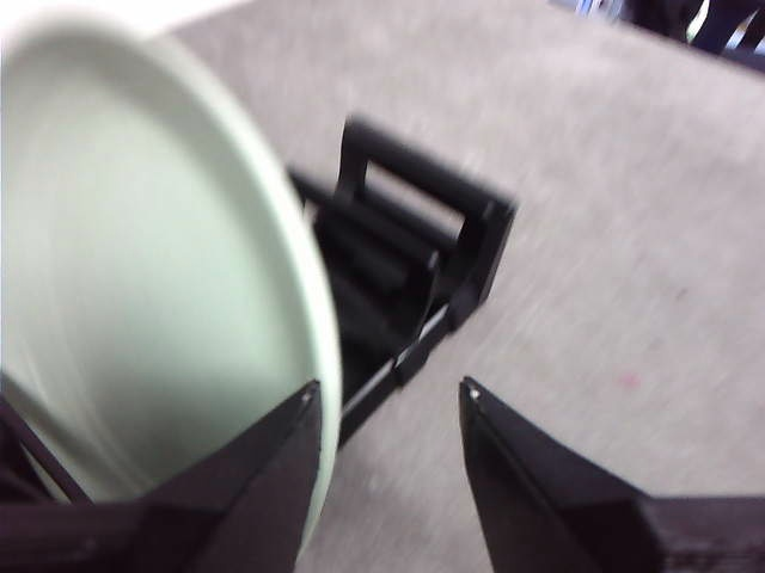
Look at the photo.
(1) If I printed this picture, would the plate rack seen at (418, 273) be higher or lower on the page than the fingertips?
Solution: higher
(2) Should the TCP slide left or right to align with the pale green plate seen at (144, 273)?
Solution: left
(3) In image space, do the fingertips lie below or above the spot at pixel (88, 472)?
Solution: above
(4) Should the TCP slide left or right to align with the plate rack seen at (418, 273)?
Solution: right
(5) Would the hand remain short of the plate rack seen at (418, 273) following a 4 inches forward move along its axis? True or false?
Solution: true
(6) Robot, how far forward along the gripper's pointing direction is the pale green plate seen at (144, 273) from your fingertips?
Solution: 0.073 meters
